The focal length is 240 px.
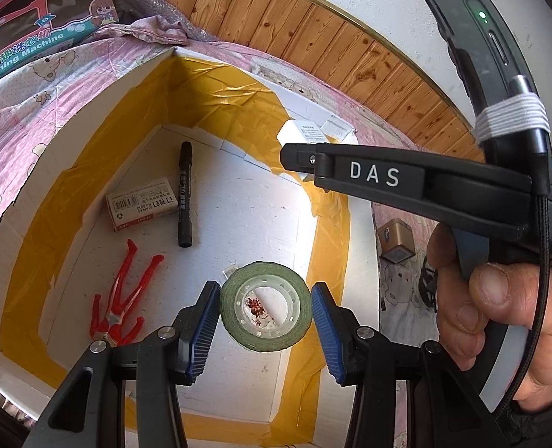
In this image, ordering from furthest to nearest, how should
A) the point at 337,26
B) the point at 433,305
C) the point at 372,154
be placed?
the point at 337,26
the point at 433,305
the point at 372,154

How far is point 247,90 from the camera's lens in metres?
0.227

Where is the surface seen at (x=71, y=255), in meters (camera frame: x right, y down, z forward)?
(-0.181, 0.028, 0.152)

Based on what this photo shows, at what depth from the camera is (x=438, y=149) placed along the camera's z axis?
2.251 feet

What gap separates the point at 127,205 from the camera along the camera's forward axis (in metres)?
0.197

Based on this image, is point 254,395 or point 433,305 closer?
point 254,395

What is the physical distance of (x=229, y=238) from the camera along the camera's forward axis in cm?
25.0

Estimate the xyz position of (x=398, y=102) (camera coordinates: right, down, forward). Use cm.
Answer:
(37.5, -36.8, 58.3)

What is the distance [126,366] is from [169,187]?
0.200 metres

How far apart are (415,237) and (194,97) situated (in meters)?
0.460

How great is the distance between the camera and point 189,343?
7.1 centimetres

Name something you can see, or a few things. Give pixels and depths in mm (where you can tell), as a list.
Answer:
- white taped box (33,179)
- green tape roll (265,306): 231 mm

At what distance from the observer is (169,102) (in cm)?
24.2

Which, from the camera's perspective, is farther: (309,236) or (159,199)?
(309,236)

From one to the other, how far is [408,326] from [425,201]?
338 millimetres

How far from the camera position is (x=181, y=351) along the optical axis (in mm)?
69

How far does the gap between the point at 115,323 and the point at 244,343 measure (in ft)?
0.397

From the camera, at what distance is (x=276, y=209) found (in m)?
0.298
